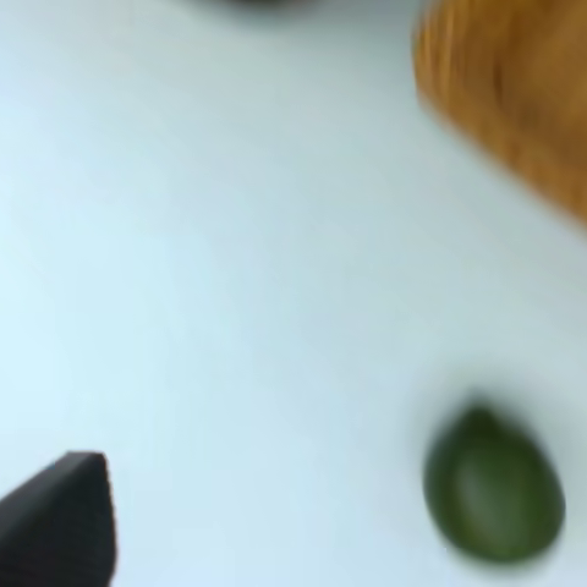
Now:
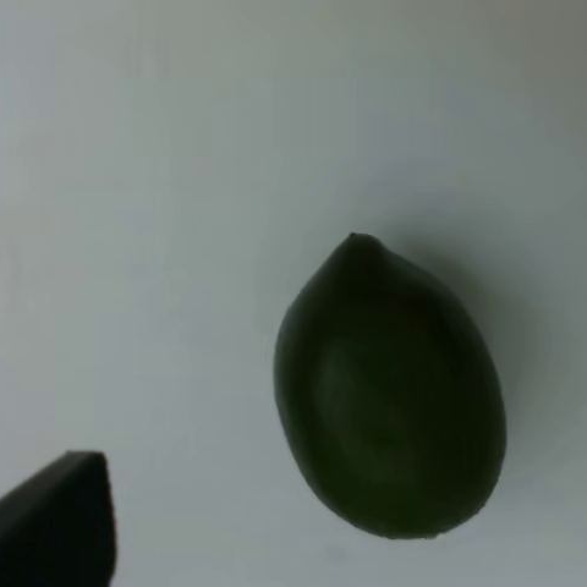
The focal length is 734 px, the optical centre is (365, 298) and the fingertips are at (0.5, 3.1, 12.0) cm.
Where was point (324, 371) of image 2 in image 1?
[461, 472]
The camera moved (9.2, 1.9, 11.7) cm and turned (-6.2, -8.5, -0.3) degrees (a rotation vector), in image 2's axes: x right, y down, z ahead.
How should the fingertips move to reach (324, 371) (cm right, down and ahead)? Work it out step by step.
In image 1: (461, 472)
Lens distortion: small
Corrected for the turn = (461, 472) rotated by (6.2, 8.5, 0.3) degrees = (571, 395)
Parallax in x = 571 - 324 = 247 px
Pixels from centre = 571 - 365 = 206 px
Depth = (focal length × move right - pixels from centre × move ahead) / parallax = (734 × 9.2 - 206 × 11.7) / 247 = (6752.8 - 2410.2) / 247 = 4342.6 / 247 = 17.6 cm
Right of the camera = (x - centre x) × depth / focal length = (324 - 365) × 17.6 / 734 = -1.0 cm
Down from the camera = (y - centre y) × depth / focal length = (371 - 298) × 17.6 / 734 = 1.8 cm
From the fingertips = (right, down, depth) - fingertips = (-1.0, 1.8, 17.6) - (0.5, 3.1, 12.0) = (-1.5, -1.3, 5.6) cm
Between the fingers? no
